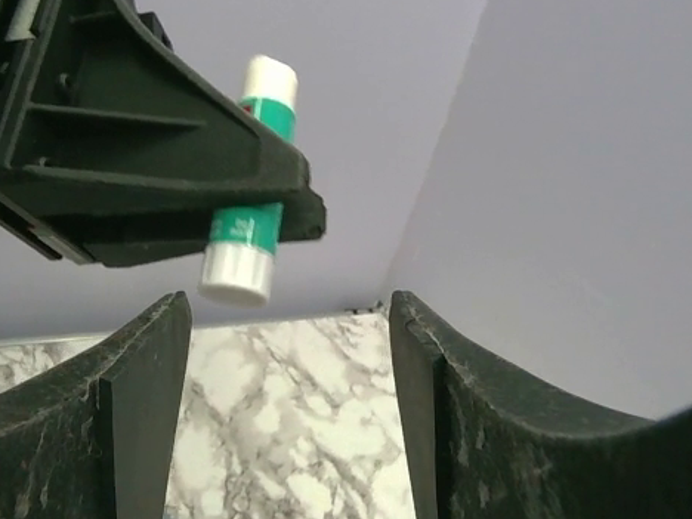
1. i need the depth for the spot at <411, 374>
(Unit: cm) Format: JSON
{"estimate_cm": 11.9}
2. i need the depth for the spot at <525, 277>
(Unit: cm) Format: JSON
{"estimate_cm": 73.2}
3. i need the depth for the spot at <660, 402>
(Unit: cm) Format: JSON
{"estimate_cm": 59.8}
4. i need the depth for the spot at <164, 247>
(Unit: cm) Format: JSON
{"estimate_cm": 18.4}
